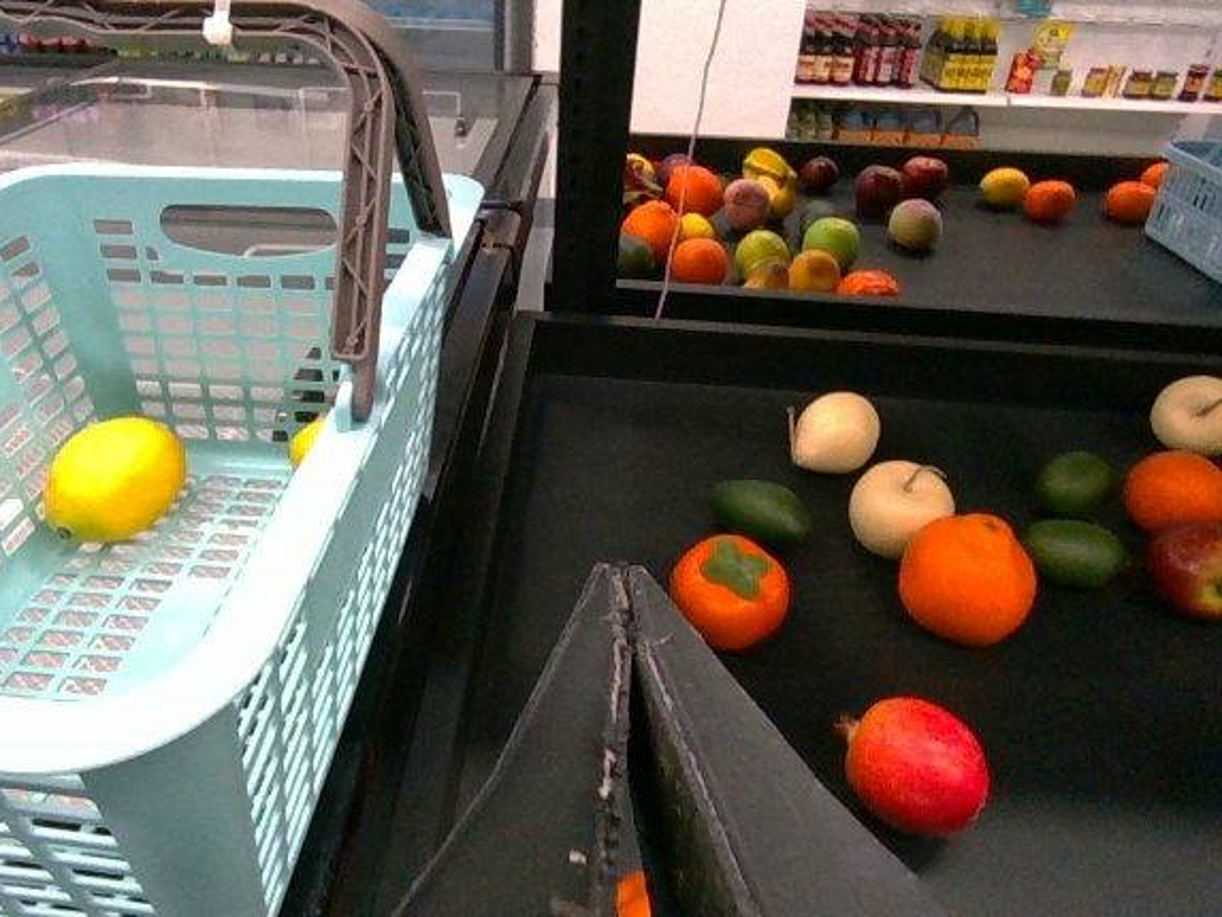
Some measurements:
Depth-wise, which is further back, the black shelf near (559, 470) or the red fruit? The black shelf.
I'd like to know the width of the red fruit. Roughly 79 millimetres.
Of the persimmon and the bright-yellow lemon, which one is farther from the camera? The persimmon.
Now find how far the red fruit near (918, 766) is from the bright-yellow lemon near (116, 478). Roughly 487 millimetres.
